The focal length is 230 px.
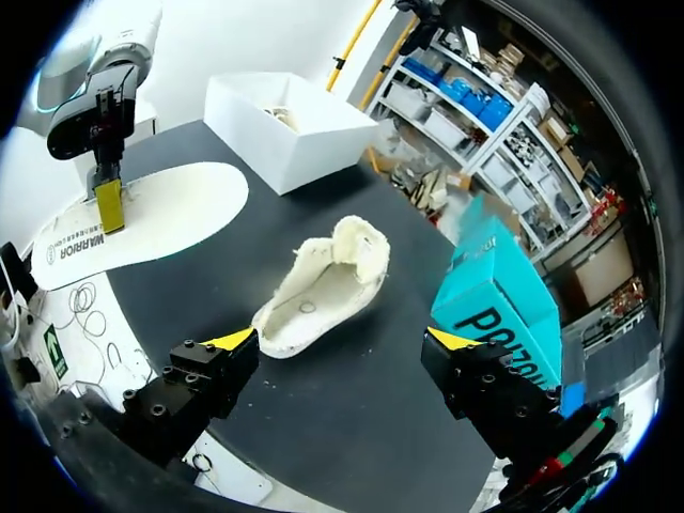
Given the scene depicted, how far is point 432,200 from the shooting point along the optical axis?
68.08 inches

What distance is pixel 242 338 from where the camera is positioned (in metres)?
0.09

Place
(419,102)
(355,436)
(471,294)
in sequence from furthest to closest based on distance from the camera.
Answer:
(419,102) → (471,294) → (355,436)

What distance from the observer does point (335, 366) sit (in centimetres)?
29.8

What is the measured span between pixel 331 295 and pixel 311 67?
1.99 metres

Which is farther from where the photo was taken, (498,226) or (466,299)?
(498,226)

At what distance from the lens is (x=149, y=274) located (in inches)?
9.61

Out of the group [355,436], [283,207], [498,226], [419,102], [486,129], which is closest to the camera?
[355,436]

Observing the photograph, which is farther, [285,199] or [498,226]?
[498,226]

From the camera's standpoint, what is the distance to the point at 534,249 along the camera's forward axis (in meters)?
1.83

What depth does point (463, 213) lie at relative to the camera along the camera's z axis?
173.5 centimetres

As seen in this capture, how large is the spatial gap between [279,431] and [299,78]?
847 mm

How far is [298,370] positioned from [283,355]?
3.5 cm

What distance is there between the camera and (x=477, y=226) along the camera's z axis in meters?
1.45

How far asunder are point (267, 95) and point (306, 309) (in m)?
0.65

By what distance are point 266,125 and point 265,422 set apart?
0.47 meters

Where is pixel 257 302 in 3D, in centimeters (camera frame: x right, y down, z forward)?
(-12.2, 7.2, 30.4)

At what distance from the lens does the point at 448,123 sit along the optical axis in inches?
64.02

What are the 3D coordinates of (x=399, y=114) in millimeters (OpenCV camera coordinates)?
(617, -1482, 2042)

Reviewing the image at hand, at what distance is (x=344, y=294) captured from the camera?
0.35 meters

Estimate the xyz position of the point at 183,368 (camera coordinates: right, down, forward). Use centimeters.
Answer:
(-5.3, 3.9, 5.4)

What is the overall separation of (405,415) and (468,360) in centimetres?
31.9

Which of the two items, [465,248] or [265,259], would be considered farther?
[465,248]
